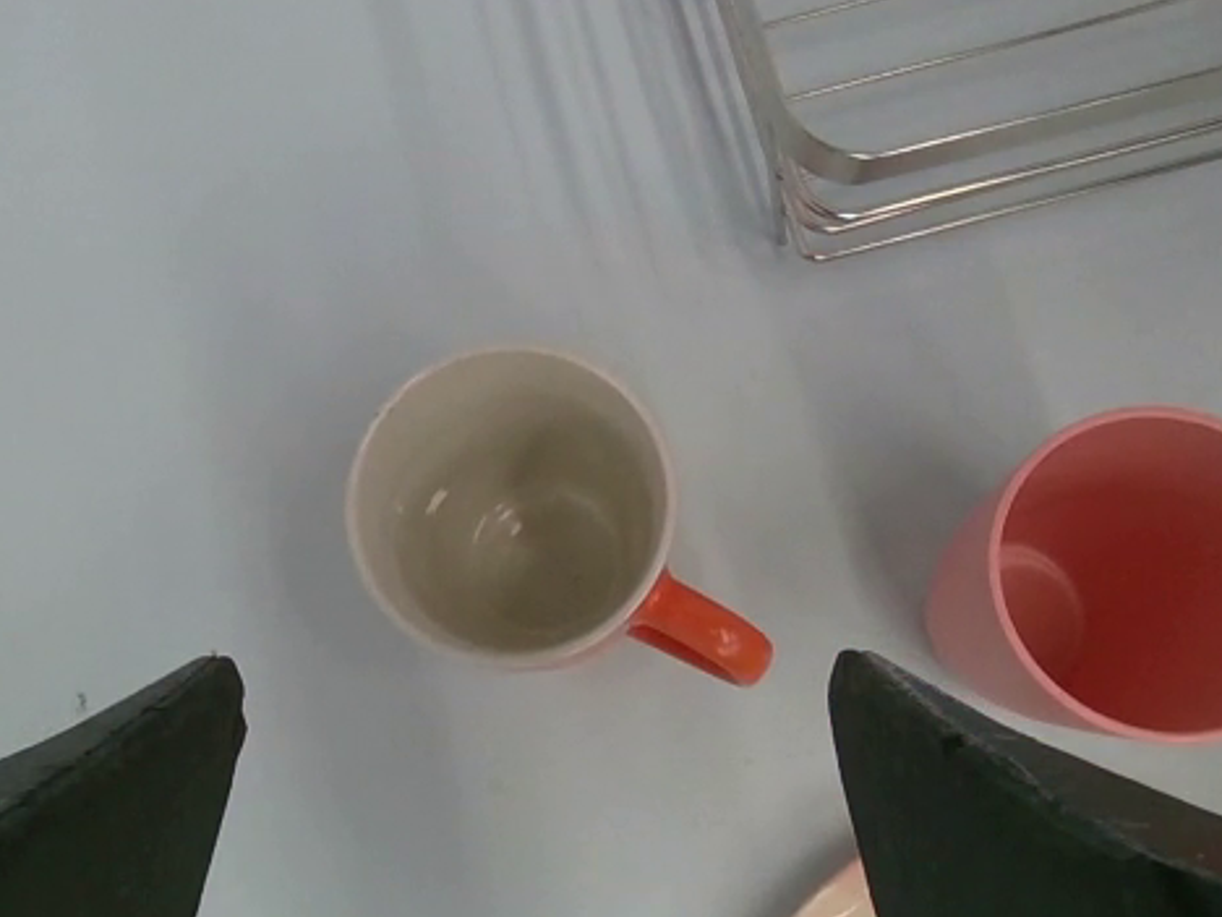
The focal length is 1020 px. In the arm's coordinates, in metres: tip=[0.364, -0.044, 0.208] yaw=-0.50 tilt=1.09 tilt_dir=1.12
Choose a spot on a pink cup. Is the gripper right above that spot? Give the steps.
Pink cup: at (1147, 589)
Where the gripper would land: (604, 728)
Gap right in the image ≈ 0.161 m
Gap up in the image ≈ 0.035 m
Image right, in the arm's axes = (cos(yaw), sin(yaw)) = (cos(-0.50), sin(-0.50)) = (0.878, -0.479)
Image up, in the arm's axes = (-sin(yaw), cos(yaw)) = (0.479, 0.878)
Move = gap right · image right + gap up · image up = 0.161 · (0.878, -0.479) + 0.035 · (0.479, 0.878) = (0.158, -0.046) m
Target = tip + move = (0.364, -0.044) + (0.158, -0.046) = (0.522, -0.090) m
Length of the move = √(0.158² + (-0.046)²) = 0.165 m
Lined up (within 0.02 m)? 0.165 ≥ 0.02, so no
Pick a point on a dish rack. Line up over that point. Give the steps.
Dish rack: at (943, 77)
Where the gripper would land: (604, 728)
Gap right in the image ≈ 0.128 m
Gap up in the image ≈ 0.227 m
Image right, in the arm's axes = (cos(yaw), sin(yaw)) = (cos(-0.50), sin(-0.50)) = (0.878, -0.479)
Image up, in the arm's axes = (-sin(yaw), cos(yaw)) = (0.479, 0.878)
Move = gap right · image right + gap up · image up = 0.128 · (0.878, -0.479) + 0.227 · (0.479, 0.878) = (0.221, 0.138) m
Target = tip + move = (0.364, -0.044) + (0.221, 0.138) = (0.585, 0.094) m
Length of the move = √(0.221² + 0.138²) = 0.261 m
Already lined up (within 0.02 m)? 0.261 ≥ 0.02, so no
